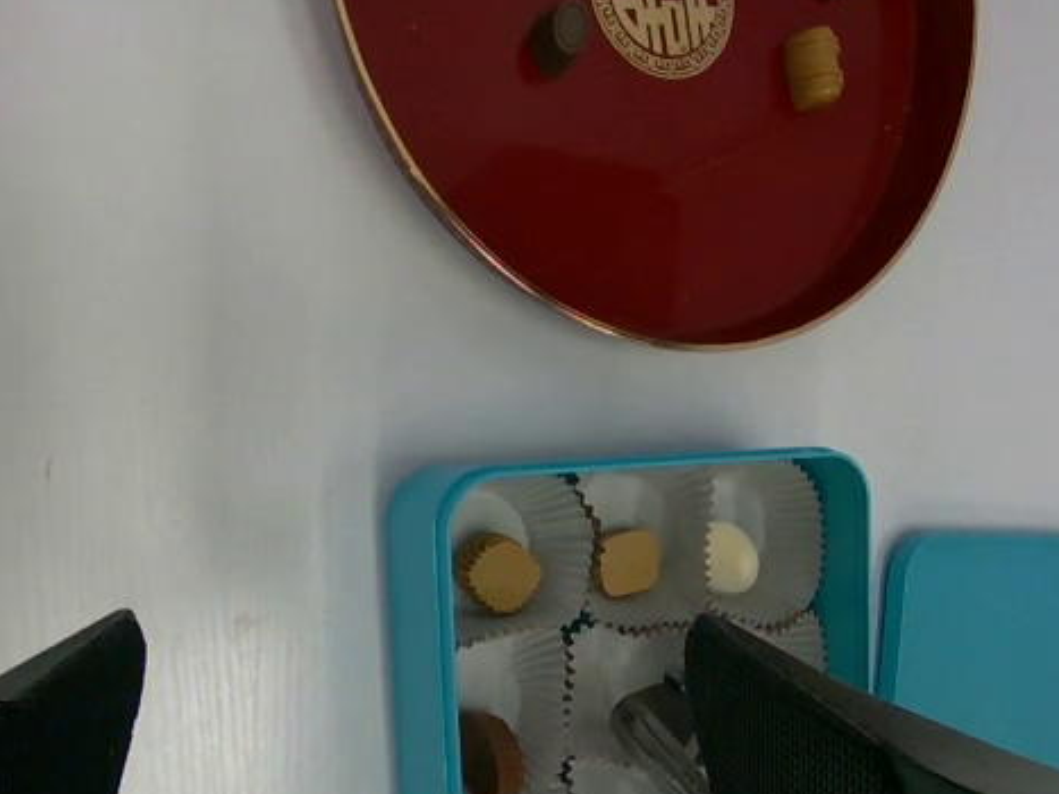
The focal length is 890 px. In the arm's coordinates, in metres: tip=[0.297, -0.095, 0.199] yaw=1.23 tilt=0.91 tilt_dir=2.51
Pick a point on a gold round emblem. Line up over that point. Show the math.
Gold round emblem: at (670, 21)
Where the gripper would land: (243, 564)
Error right in the image ≈ 0.172 m
Error up in the image ≈ 0.221 m
Image right, in the arm's axes = (cos(yaw), sin(yaw)) = (cos(1.23), sin(1.23)) = (0.334, 0.942)
Image up, in the arm's axes = (-sin(yaw), cos(yaw)) = (-0.942, 0.334)
Move = error right · image right + error up · image up = 0.172 · (0.334, 0.942) + 0.221 · (-0.942, 0.334) = (-0.151, 0.236) m
Goal = tip + move = (0.297, -0.095) + (-0.151, 0.236) = (0.146, 0.141) m
Length of the move = √((-0.151)² + 0.236²) = 0.280 m
Lined up to begin with (within 0.02 m)? 0.280 ≥ 0.02, so no
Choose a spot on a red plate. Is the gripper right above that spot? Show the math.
Red plate: at (681, 212)
Where the gripper would land: (243, 564)
Error right in the image ≈ 0.178 m
Error up in the image ≈ 0.144 m
Image right, in the arm's axes = (cos(yaw), sin(yaw)) = (cos(1.23), sin(1.23)) = (0.334, 0.942)
Image up, in the arm's axes = (-sin(yaw), cos(yaw)) = (-0.942, 0.334)
Move = error right · image right + error up · image up = 0.178 · (0.334, 0.942) + 0.144 · (-0.942, 0.334) = (-0.076, 0.216) m
Goal = tip + move = (0.297, -0.095) + (-0.076, 0.216) = (0.221, 0.121) m
Length of the move = √((-0.076)² + 0.216²) = 0.229 m
Lined up (within 0.02 m)? 0.229 ≥ 0.02, so no
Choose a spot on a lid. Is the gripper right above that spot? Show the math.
Lid: at (1012, 631)
Where the gripper would land: (243, 564)
Error right in the image ≈ 0.396 m
Error up in the image ≈ -0.044 m
Image right, in the arm's axes = (cos(yaw), sin(yaw)) = (cos(1.23), sin(1.23)) = (0.334, 0.942)
Image up, in the arm's axes = (-sin(yaw), cos(yaw)) = (-0.942, 0.334)
Move = error right · image right + error up · image up = 0.396 · (0.334, 0.942) + (-0.044) · (-0.942, 0.334) = (0.174, 0.358) m
Goal = tip + move = (0.297, -0.095) + (0.174, 0.358) = (0.471, 0.263) m
Length of the move = √(0.174² + 0.358²) = 0.398 m
Lined up (within 0.02 m)? 0.398 ≥ 0.02, so no
